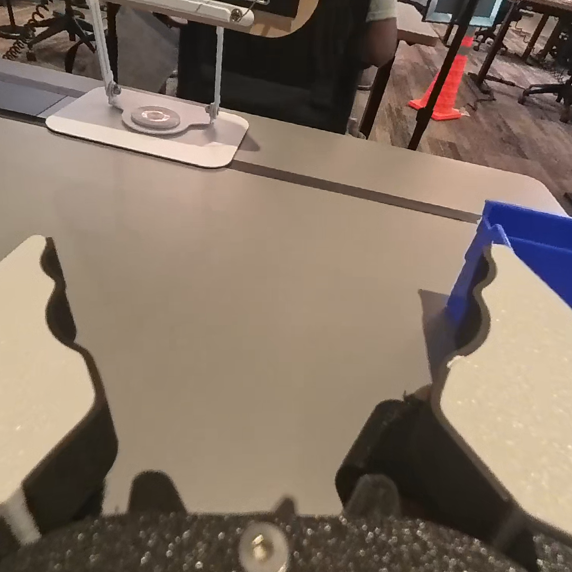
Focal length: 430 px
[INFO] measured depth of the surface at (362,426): 285 mm.
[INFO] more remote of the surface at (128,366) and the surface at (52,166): The surface at (52,166).
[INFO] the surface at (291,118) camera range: 1159 mm.
